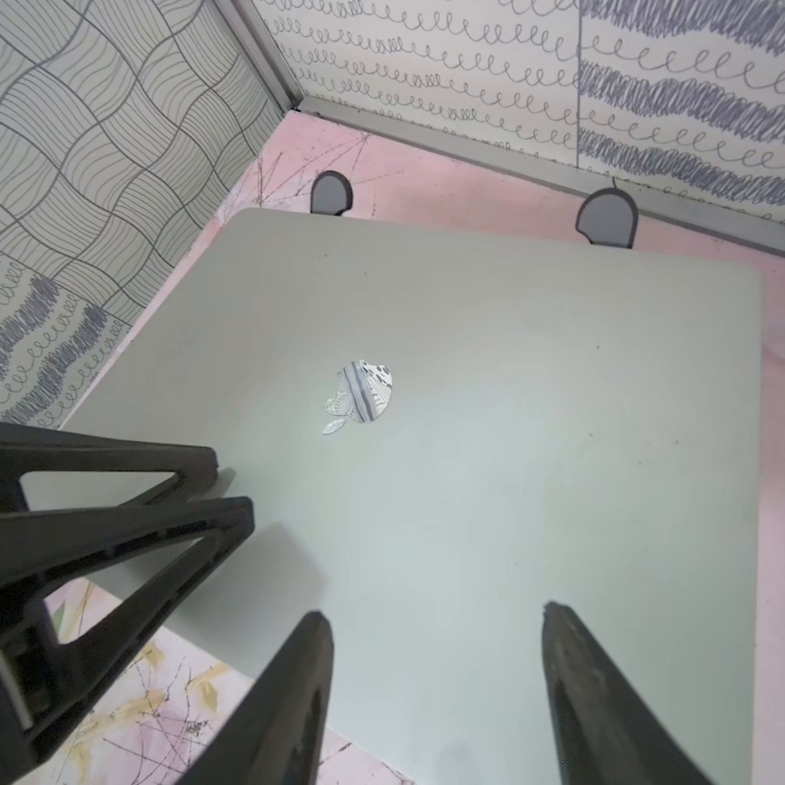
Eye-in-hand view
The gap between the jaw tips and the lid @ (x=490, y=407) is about 100 millimetres.
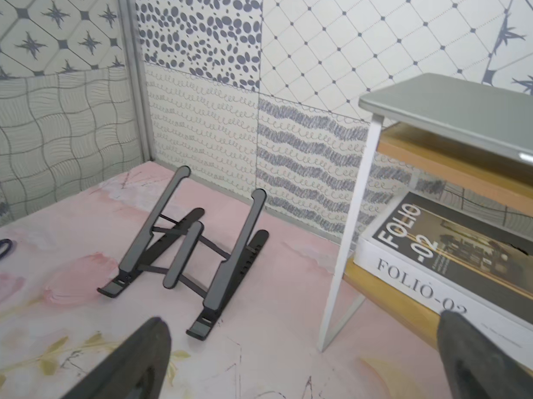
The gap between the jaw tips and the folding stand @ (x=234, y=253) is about 425 millimetres.
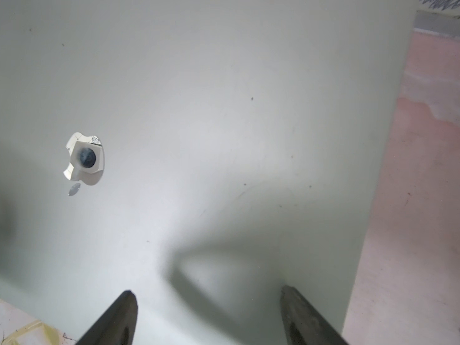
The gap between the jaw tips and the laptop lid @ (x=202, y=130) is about 77 millimetres.
